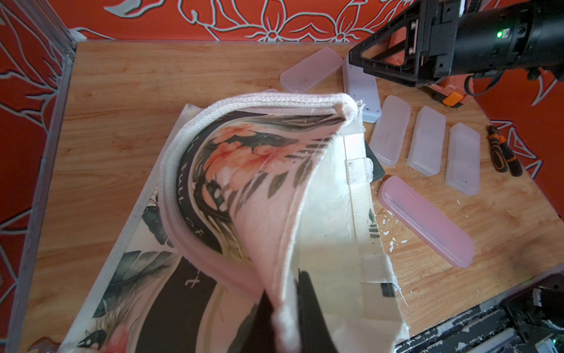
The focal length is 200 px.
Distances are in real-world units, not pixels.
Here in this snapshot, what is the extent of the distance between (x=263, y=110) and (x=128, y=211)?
0.328 meters

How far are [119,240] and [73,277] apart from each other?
68 millimetres

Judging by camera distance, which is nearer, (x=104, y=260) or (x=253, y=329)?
(x=253, y=329)

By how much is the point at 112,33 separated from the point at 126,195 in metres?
0.402

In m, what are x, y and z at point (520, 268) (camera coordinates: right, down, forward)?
(0.517, 0.202, 0.435)

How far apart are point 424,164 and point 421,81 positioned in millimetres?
323

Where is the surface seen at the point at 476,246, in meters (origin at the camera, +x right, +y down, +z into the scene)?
(0.423, 0.159, 0.437)

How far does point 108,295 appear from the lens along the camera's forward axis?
11.47 inches

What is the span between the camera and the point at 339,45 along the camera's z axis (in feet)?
2.120

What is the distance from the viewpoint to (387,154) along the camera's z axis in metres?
0.484

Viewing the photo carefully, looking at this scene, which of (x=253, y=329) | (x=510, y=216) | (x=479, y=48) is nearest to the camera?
(x=253, y=329)

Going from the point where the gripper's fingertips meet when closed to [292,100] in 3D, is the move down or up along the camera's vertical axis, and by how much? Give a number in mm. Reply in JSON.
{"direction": "up", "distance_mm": 102}

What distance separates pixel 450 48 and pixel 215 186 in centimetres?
25.7

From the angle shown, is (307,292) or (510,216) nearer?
(307,292)

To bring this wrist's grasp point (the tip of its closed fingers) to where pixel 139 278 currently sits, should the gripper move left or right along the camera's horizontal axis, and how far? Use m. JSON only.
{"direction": "left", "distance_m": 0.221}

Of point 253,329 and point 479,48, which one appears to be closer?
point 253,329

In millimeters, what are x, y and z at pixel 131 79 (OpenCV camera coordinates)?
(-349, -192, 448)

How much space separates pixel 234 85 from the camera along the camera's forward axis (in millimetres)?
495

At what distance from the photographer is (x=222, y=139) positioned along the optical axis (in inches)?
6.20

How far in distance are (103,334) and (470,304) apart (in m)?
0.623

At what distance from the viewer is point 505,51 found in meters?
0.196

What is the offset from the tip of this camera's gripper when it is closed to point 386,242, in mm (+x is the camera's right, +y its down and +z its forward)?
(206, 87, 309)

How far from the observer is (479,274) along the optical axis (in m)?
0.413

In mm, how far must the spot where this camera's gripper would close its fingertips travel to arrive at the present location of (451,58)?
255

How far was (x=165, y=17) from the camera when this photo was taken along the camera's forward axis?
47.9cm

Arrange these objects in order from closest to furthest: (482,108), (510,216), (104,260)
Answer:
(104,260) < (510,216) < (482,108)

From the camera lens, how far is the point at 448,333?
1.179 ft
